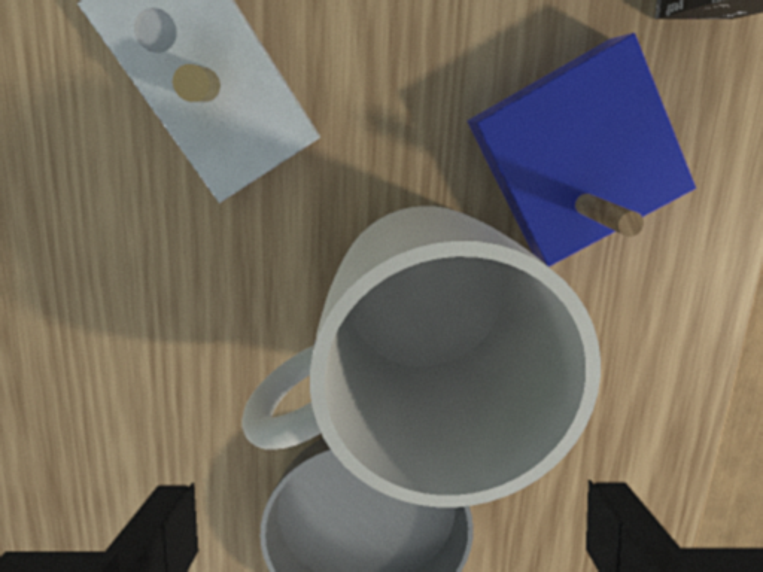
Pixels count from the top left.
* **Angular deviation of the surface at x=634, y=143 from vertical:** 90°
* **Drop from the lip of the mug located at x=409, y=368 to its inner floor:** 8 centimetres
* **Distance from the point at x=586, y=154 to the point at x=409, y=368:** 11 centimetres
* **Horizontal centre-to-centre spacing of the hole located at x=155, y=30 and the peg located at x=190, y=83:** 2 centimetres
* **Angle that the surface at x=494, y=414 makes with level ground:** 87°
